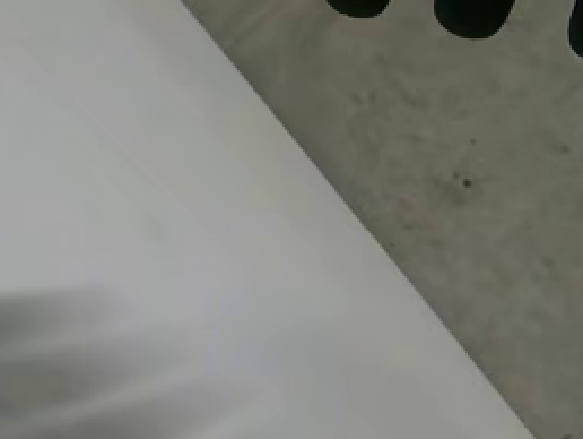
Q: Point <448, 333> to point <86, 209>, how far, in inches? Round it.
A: Approx. 15 in
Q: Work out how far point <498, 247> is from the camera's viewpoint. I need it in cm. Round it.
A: Approx. 66 cm
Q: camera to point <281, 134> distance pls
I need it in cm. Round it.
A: Approx. 68 cm
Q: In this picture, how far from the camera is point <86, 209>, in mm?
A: Approx. 326 mm
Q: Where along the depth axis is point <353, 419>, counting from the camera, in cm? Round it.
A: Approx. 38 cm
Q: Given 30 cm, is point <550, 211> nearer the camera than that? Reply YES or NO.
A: NO
